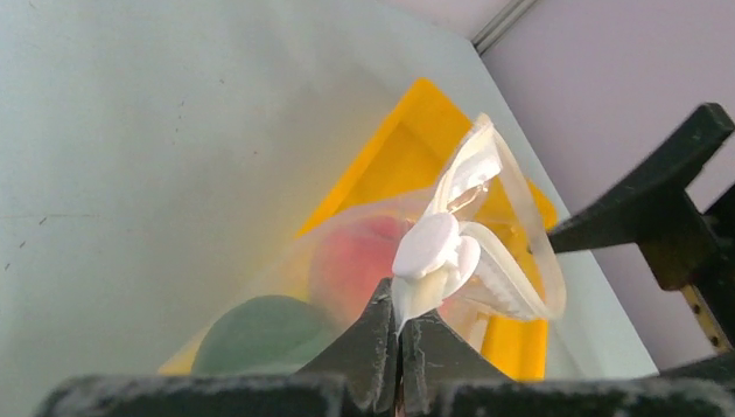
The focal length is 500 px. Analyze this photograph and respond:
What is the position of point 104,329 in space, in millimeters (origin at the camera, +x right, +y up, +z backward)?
(-152, -71, -301)

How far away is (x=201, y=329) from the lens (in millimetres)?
334

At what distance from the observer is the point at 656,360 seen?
0.79 meters

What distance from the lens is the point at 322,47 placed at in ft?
2.03

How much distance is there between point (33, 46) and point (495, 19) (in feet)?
2.66

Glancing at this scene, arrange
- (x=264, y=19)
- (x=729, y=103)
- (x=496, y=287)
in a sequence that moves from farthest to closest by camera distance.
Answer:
(x=729, y=103) → (x=264, y=19) → (x=496, y=287)

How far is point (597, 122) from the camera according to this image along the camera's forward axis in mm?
862

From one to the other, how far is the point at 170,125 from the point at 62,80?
0.08m

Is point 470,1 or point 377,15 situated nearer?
point 377,15

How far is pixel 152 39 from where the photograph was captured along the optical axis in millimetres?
452

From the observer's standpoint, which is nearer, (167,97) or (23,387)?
(23,387)

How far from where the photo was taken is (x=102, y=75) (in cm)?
40.0

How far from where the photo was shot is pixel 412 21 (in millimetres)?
840

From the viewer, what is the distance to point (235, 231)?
0.39 m

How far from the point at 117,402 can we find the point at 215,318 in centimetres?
32.7

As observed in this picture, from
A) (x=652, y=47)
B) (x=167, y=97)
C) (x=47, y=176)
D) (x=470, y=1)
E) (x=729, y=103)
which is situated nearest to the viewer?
(x=47, y=176)

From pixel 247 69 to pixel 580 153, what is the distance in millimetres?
626

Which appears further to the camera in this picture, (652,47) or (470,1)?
(470,1)

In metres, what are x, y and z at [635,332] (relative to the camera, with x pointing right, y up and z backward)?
(0.416, -0.192, -0.740)

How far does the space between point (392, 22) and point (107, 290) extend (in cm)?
61.5

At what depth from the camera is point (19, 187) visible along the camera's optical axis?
1.042ft

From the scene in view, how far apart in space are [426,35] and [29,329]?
0.72m

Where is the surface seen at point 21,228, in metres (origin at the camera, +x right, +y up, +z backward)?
(-0.199, -0.012, -0.305)
